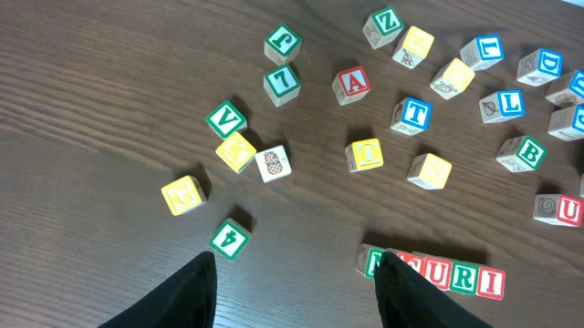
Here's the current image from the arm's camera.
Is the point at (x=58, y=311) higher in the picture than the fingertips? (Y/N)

N

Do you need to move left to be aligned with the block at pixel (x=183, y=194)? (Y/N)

Y

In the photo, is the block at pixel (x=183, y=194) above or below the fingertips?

above

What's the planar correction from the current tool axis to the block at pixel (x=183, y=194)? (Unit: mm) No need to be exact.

107 to the left and 81 down

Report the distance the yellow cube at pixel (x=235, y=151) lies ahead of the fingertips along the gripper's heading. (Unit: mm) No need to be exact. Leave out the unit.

202

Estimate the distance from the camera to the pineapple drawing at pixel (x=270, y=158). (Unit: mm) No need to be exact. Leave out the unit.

299

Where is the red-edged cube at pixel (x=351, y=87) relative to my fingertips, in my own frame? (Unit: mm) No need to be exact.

62 to the right, 7 up and 252 forward

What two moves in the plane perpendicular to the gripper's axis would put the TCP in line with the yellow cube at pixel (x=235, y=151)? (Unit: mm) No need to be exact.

58 to the left and 47 down

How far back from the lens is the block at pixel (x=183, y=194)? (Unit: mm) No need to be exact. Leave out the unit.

287

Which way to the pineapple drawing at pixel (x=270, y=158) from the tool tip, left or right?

left

